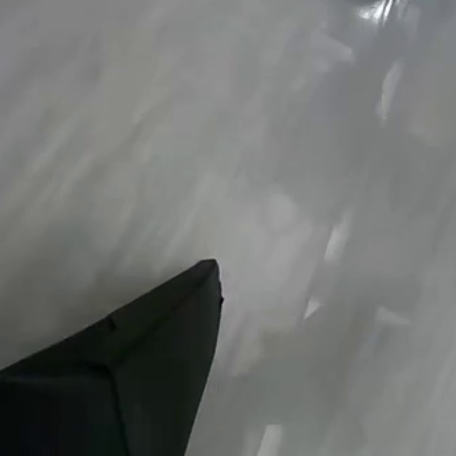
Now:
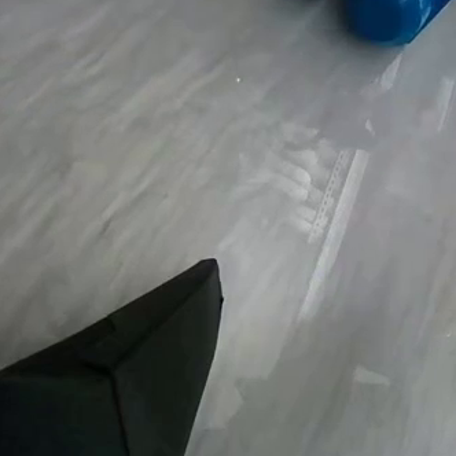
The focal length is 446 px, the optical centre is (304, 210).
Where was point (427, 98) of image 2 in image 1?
[444, 19]
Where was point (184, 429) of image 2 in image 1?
on the gripper
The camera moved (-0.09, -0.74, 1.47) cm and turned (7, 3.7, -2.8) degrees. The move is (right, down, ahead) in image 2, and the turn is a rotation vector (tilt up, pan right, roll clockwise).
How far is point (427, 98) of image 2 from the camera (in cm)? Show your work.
Match in image 1: (444, 19)
Lens distortion: small
With the camera's turn undone = (444, 19) rotated by (-7, -3.7, 2.8) degrees = (415, 89)
Parallax in x = 415 − 427 = -12 px
Pixels from centre = 415 − 304 = 111 px
Depth = (focal length × move right − pixels from centre × move ahead) / parallax = (446 × (-0.09) − 111 × 1.47) / (-12) = (-40.14 − 163.17) / (-12) = -203.31 / (-12) = 16.9 cm
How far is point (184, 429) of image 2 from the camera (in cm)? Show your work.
Match in image 1: it moves with the camera, so can't triangulate
Estimated depth ≈ 8.3 cm
